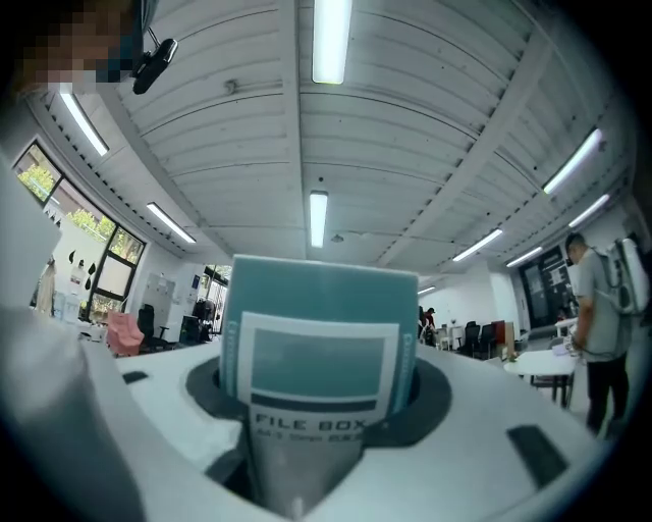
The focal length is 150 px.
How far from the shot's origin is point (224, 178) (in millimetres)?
1713

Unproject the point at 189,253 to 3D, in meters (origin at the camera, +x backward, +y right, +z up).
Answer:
(-3.809, -3.785, 0.197)

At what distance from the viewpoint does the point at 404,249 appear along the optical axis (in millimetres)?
3180

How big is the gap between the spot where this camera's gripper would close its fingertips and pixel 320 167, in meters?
1.88

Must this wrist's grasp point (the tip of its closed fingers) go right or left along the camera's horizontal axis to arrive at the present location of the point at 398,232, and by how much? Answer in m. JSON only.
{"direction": "right", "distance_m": 1.552}

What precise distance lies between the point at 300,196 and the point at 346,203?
0.72 metres

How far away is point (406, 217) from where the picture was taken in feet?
7.50

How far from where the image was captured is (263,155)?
1.45 m

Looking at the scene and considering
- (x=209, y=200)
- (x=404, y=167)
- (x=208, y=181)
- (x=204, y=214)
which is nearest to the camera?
(x=404, y=167)

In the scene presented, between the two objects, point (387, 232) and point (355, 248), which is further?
point (355, 248)

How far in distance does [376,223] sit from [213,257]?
413.8 centimetres

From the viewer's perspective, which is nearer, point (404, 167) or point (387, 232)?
point (404, 167)

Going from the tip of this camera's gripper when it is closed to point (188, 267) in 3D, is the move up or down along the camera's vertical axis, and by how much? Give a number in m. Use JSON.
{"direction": "down", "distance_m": 0.179}

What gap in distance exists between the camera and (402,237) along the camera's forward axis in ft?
8.80

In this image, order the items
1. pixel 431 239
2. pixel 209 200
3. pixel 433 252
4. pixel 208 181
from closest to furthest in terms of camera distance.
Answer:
1. pixel 208 181
2. pixel 209 200
3. pixel 431 239
4. pixel 433 252

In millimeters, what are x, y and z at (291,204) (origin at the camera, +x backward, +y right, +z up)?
(-2173, -375, 818)

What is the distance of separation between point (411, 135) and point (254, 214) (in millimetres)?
2400

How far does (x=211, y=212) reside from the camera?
7.593ft

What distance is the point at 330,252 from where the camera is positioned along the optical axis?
11.670 feet

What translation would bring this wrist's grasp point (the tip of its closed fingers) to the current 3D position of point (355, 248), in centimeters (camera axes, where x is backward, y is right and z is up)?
(-320.9, 83.5, 31.1)

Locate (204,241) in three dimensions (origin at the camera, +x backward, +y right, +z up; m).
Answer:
(-3.204, -2.718, 0.454)

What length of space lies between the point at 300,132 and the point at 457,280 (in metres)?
5.45

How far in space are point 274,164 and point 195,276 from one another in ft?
14.76

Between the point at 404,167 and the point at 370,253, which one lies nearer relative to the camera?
the point at 404,167

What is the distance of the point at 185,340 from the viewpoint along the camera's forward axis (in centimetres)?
339.5

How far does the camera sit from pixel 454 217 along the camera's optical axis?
6.805 ft

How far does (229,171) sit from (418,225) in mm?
2891
